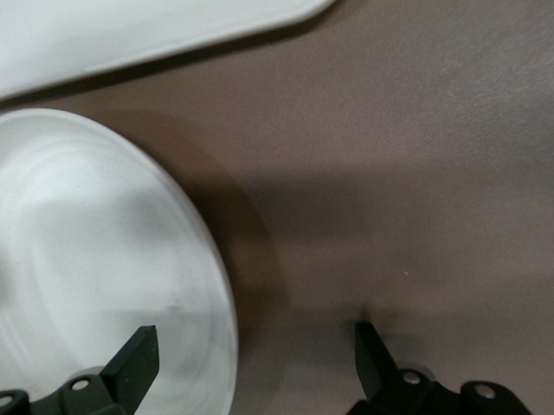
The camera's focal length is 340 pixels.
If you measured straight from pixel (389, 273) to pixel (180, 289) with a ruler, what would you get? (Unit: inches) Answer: 4.0 inches
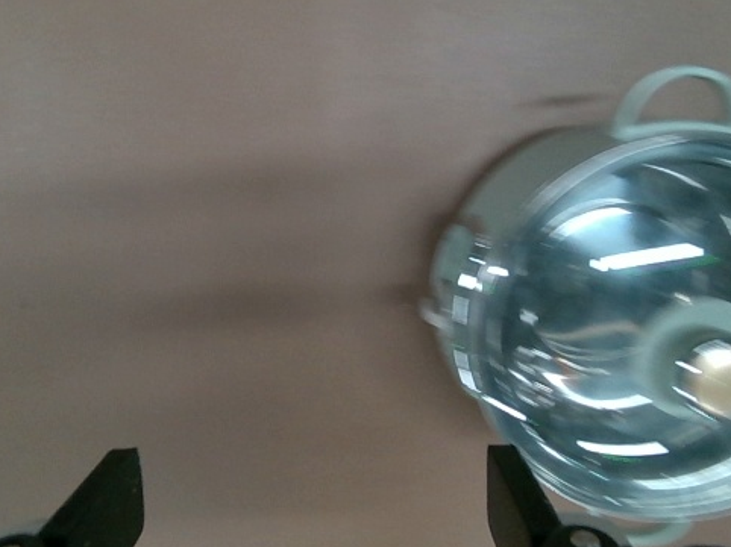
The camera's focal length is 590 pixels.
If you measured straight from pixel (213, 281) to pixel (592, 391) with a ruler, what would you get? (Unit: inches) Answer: 12.0 inches
